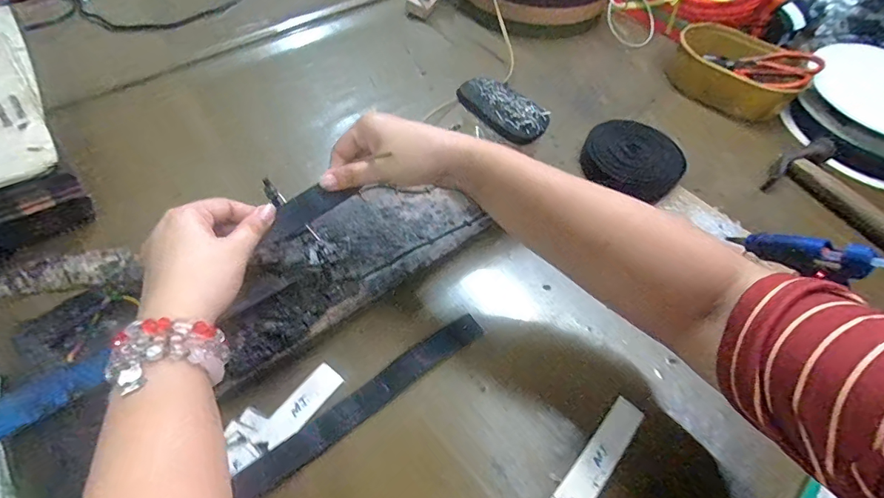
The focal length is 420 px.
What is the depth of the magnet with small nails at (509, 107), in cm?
43.5
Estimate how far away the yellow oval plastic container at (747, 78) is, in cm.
66.5
